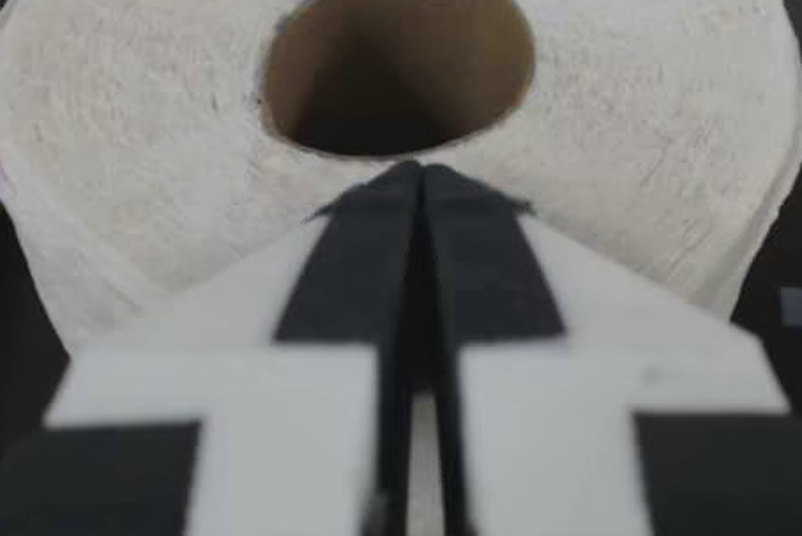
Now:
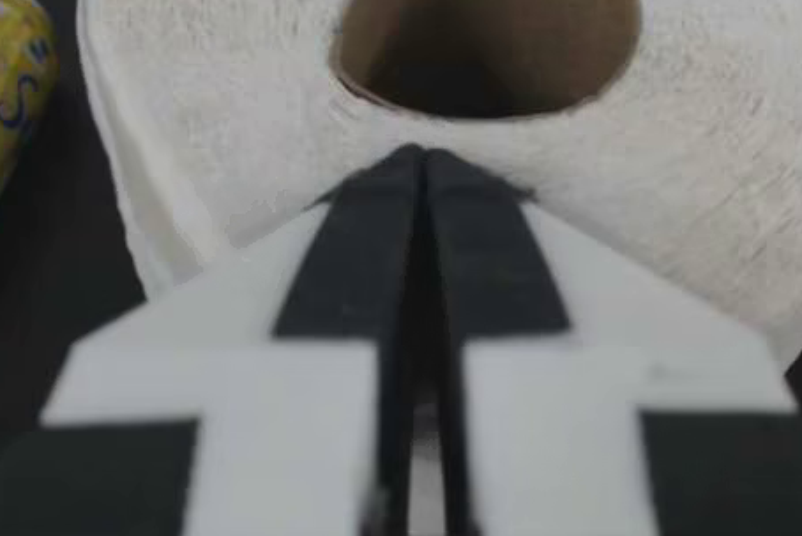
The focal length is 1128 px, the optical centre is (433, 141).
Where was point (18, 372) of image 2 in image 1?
out of view
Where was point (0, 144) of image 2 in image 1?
out of view
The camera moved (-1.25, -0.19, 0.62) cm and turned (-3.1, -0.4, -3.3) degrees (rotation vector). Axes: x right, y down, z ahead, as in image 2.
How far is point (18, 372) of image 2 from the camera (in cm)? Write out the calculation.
Same point in image 1: out of view, so can't triangulate
Estimated depth ≈ 40.4 cm
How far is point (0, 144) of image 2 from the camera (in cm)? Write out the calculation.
Same point in image 1: out of view, so can't triangulate
Estimated depth ≈ 41.6 cm
